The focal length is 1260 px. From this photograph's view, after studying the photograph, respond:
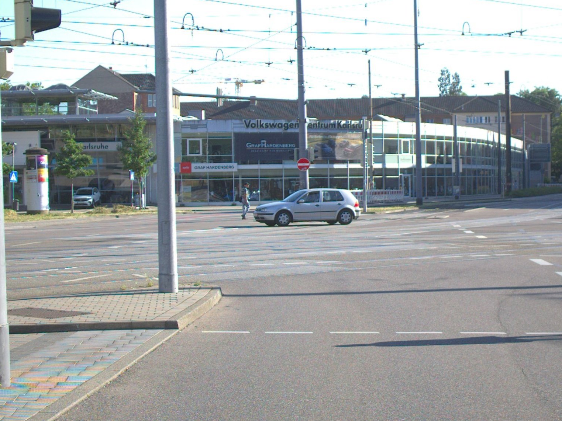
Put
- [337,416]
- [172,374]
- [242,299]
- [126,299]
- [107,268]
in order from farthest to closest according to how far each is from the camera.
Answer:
[107,268] > [242,299] > [126,299] > [172,374] > [337,416]

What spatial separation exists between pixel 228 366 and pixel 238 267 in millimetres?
12563

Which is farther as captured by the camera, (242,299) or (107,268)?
(107,268)

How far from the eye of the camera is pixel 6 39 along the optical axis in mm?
9263

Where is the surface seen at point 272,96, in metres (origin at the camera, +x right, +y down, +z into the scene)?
(-0.41, -5.24, 58.60)

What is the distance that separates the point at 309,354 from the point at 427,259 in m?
13.5

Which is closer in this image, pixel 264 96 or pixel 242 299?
pixel 242 299

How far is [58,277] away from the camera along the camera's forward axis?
21534 mm

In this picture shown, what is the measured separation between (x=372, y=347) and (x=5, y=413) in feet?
15.3

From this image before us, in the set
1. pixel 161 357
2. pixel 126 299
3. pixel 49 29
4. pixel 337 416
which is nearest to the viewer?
pixel 337 416

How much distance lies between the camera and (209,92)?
59.4m

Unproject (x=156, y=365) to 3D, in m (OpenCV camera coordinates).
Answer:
(-1.07, 1.32, 10.84)

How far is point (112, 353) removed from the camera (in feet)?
37.8

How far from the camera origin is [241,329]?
1378cm

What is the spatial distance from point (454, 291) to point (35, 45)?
10.7 meters

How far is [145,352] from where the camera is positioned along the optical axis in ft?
37.9

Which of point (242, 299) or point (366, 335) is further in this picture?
point (242, 299)

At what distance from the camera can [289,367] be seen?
1090 centimetres

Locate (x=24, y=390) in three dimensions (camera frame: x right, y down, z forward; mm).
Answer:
(-1920, 1339, 9461)

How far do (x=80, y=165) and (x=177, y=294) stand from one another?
59021mm

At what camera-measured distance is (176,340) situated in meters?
12.6

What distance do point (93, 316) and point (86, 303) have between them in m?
1.43

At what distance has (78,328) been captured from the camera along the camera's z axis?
43.6ft
